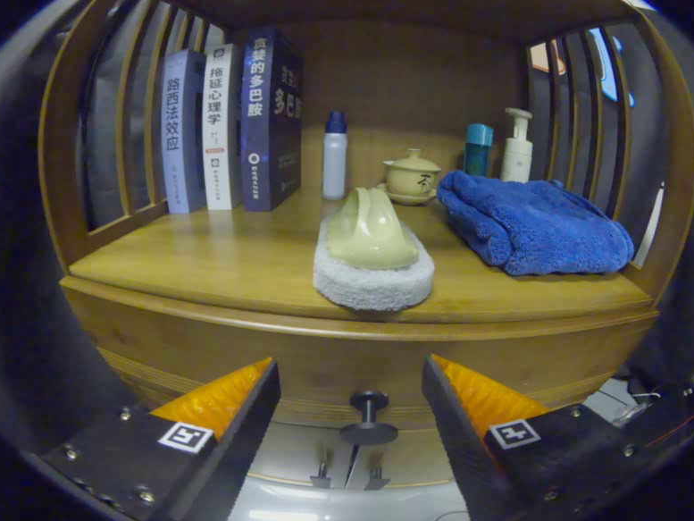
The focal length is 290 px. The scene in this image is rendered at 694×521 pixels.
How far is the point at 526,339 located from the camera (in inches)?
5.96

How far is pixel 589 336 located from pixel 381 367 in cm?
15.7

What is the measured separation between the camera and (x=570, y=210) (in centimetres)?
23.7

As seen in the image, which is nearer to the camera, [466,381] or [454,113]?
[466,381]

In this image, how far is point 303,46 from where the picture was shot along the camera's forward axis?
0.359 meters

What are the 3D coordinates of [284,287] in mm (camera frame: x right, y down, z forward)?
(-40, 20, 182)

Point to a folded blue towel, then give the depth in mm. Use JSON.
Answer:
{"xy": [536, 224], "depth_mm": 188}

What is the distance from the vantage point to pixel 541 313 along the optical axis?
16.3 cm

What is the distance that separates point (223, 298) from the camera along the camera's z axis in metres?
0.170

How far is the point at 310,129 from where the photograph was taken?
0.433m

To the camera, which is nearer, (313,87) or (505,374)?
(505,374)

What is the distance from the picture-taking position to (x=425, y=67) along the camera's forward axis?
1.211 feet

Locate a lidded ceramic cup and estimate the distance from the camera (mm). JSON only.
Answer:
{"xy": [411, 176], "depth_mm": 357}

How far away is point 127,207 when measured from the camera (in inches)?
9.87

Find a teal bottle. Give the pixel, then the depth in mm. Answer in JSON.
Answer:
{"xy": [478, 149], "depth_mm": 352}

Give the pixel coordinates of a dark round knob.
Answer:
(367, 417)

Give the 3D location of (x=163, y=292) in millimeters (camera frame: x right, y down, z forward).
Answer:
(-128, 26, 174)

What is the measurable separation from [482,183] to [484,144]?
0.124 metres

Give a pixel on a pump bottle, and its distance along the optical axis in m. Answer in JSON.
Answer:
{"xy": [516, 147], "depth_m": 0.348}

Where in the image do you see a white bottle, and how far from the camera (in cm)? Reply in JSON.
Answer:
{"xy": [334, 155], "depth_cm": 36.2}

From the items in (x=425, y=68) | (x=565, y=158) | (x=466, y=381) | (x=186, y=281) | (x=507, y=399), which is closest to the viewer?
(x=507, y=399)

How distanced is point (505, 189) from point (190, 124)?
372mm

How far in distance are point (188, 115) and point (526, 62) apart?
549 millimetres
